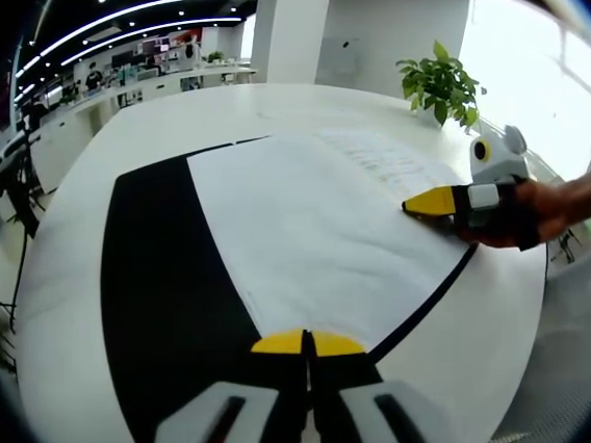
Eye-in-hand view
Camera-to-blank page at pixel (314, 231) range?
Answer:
7.1 inches
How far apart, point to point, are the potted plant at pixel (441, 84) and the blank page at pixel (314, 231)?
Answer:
34.1 inches
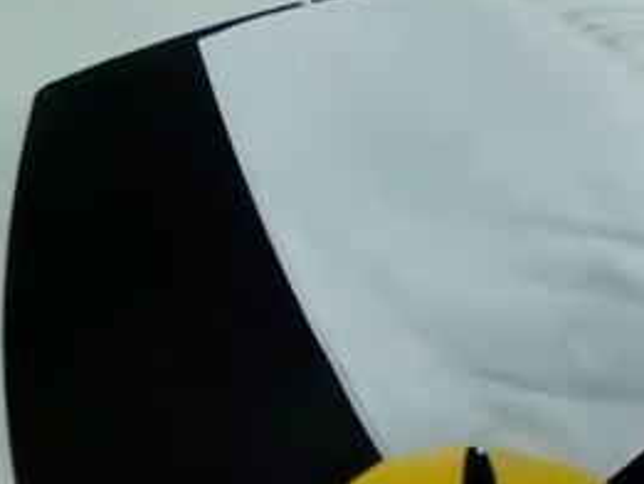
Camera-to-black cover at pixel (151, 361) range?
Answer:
6.0 inches
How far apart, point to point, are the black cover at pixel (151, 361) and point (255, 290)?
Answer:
1.6 inches
